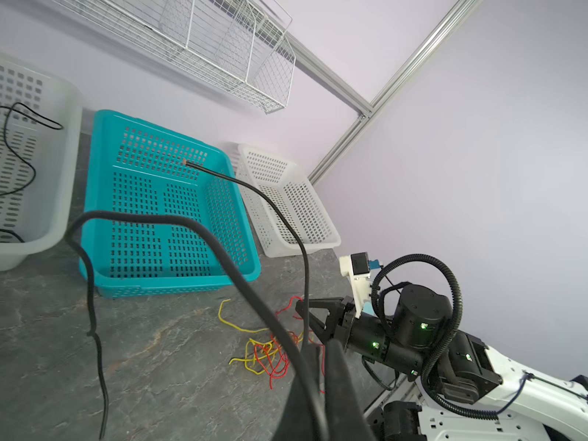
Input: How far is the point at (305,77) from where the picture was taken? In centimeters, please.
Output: 70.6cm.
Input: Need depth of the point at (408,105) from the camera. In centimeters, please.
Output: About 81.0cm.
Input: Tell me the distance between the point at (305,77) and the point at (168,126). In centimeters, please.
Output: Straight line: 39.1cm.
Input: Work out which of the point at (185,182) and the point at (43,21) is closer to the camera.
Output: It's the point at (43,21).
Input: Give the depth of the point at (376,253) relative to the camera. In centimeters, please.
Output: Around 86.1cm.
